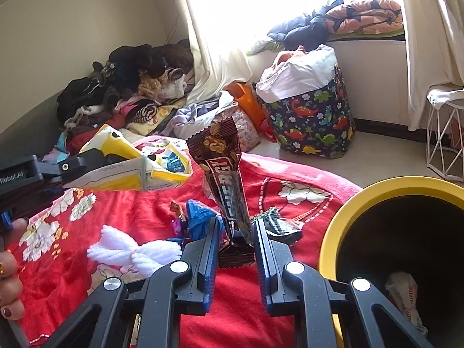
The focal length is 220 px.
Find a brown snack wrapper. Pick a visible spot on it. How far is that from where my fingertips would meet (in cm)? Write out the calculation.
Where the fingertips would meet: pixel (238, 231), depth ≈ 12.9 cm
Brown snack wrapper: pixel (215, 148), depth ≈ 12.0 cm
Forward = object depth − fingertip depth = 12.0 − 12.9 = -0.9 cm
Right of the fingertips ≈ -1.3 cm
Down from the fingertips ≈ -4.9 cm
Total distance = √(forward² + right² + down²) = √((-0.9)² + (-1.3)² + (-4.9)²) = 5.1 cm
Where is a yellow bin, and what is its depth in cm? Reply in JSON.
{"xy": [370, 238], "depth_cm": 26.2}
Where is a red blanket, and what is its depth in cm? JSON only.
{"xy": [235, 335], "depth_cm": 17.7}
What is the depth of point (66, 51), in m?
1.597
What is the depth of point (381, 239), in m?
0.268
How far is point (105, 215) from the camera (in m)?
0.391
